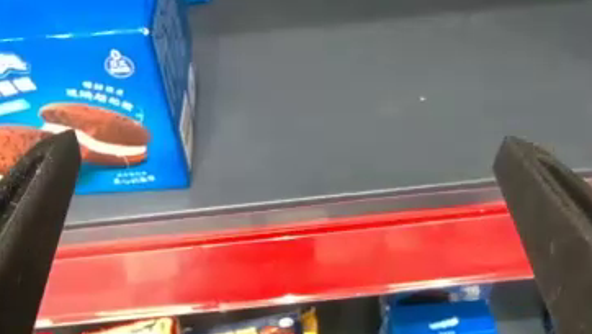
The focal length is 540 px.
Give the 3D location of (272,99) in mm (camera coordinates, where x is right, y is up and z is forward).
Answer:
(-12, 34, 276)

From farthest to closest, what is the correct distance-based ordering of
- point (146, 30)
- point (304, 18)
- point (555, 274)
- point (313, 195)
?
1. point (304, 18)
2. point (313, 195)
3. point (146, 30)
4. point (555, 274)

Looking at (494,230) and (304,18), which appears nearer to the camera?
(494,230)

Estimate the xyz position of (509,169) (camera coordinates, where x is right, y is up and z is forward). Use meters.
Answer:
(0.047, -0.001, 0.124)

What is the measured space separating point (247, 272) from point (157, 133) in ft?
0.25

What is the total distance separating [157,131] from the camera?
0.21 metres

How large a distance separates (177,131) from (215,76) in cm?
8.1

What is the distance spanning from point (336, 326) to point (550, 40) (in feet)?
1.33

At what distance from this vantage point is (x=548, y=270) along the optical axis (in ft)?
0.36

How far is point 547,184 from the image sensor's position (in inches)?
4.36

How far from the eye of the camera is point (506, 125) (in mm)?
264

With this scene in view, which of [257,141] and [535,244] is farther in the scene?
[257,141]

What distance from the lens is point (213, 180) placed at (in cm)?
24.4

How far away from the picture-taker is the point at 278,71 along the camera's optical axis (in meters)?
0.29

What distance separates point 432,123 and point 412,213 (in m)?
0.05

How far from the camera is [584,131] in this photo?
0.26 m

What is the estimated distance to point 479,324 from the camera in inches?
19.09

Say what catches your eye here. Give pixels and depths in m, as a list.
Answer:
- blue cookie box (49, 77): 0.187 m
